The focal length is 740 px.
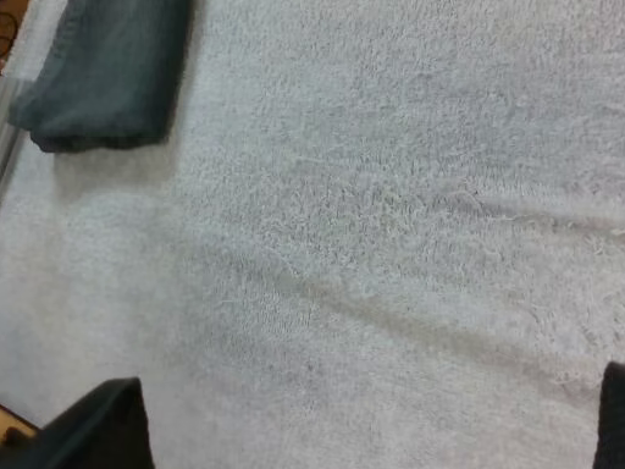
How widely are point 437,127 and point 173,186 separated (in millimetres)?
206

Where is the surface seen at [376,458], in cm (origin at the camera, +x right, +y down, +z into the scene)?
(3.2, 11.3, 37.0)

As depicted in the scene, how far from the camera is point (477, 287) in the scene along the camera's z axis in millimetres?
365

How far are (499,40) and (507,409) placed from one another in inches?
7.61

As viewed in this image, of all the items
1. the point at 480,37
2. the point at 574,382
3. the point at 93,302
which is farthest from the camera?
the point at 93,302

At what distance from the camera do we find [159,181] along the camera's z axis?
0.539 meters

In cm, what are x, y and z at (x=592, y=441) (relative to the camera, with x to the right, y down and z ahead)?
(11.9, 8.8, 31.2)

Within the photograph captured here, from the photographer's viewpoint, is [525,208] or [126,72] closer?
[525,208]

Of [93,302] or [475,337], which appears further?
[93,302]

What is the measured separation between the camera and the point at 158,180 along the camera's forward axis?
540 mm

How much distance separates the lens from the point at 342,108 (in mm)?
454

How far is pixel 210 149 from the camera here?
515 millimetres

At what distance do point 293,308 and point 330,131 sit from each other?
0.110m

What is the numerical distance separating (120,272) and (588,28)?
345mm

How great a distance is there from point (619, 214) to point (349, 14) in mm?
222

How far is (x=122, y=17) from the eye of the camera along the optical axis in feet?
1.915

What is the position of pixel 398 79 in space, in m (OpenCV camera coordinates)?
(0.050, -0.089, 0.434)

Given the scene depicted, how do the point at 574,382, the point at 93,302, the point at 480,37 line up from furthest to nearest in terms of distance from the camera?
the point at 93,302 > the point at 480,37 > the point at 574,382

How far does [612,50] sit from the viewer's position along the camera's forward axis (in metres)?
0.358

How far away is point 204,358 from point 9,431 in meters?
0.191

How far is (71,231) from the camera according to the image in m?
0.585

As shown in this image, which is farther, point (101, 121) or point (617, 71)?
point (101, 121)

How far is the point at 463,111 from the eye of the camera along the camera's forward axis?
401mm
